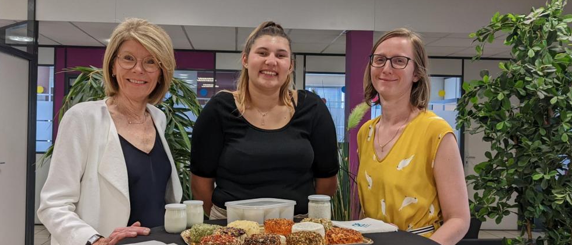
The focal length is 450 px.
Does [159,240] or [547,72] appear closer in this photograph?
[159,240]

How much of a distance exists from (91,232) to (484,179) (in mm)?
2381

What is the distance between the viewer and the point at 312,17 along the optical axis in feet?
18.6

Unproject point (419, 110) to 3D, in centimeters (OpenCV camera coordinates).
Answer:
(54, -5, 185)

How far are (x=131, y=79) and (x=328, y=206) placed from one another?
864mm

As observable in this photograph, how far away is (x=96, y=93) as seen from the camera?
3.45 metres

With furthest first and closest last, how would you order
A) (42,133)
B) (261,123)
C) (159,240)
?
1. (42,133)
2. (261,123)
3. (159,240)

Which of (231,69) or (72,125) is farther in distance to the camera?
(231,69)

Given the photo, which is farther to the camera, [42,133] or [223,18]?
[42,133]

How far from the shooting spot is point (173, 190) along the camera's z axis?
182 centimetres

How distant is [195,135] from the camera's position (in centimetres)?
191

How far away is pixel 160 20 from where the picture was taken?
5500 millimetres

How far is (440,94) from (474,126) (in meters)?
1.17

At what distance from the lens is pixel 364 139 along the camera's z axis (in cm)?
202

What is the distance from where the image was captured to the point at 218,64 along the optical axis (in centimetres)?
771

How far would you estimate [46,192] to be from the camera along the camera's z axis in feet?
4.81

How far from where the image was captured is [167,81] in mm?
1813

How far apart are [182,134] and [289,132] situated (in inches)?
68.7

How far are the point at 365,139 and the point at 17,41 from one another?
4.70 metres

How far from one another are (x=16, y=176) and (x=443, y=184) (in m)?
5.21

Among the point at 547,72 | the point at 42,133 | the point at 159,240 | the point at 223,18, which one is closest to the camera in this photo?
the point at 159,240

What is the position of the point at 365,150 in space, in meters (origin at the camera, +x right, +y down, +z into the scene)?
(0.34, 0.12, 1.96)

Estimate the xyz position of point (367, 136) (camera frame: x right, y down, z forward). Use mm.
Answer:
(356, 61, 2008)
